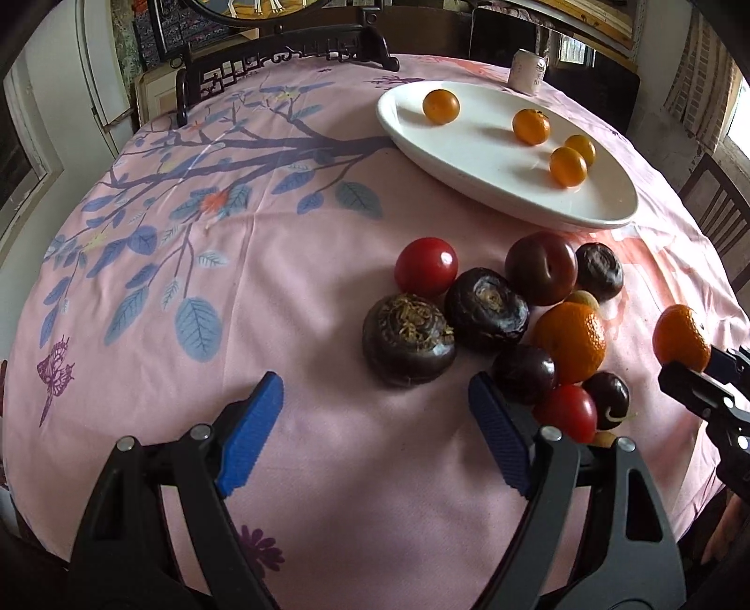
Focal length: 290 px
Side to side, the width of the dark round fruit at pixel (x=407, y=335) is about 3.7 cm.
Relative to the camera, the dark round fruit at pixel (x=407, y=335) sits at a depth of 11.0 cm.
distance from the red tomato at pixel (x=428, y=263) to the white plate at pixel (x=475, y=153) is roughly 15.4 cm
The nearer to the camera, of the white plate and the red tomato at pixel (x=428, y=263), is the red tomato.
